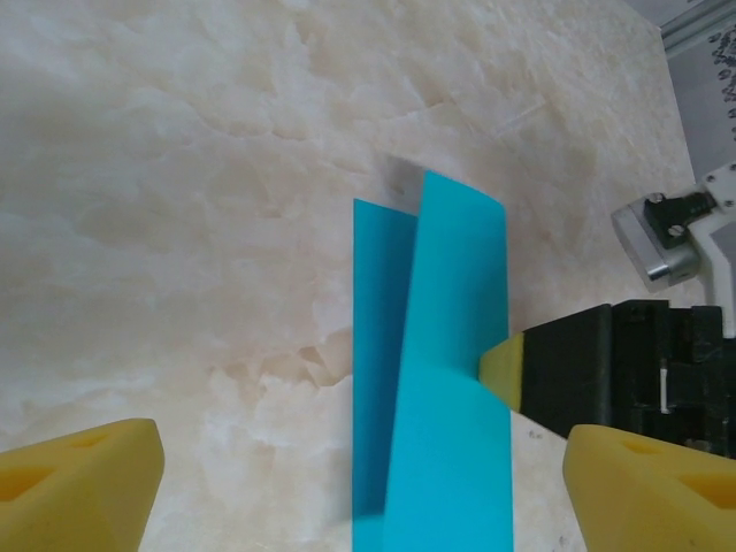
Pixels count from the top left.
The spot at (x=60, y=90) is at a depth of 17.6 cm.
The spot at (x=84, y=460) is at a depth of 7.2 cm.
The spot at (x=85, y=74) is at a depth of 18.3 cm.
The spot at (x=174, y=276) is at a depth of 18.8 cm.
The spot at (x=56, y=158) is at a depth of 17.1 cm.
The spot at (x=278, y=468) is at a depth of 19.7 cm.
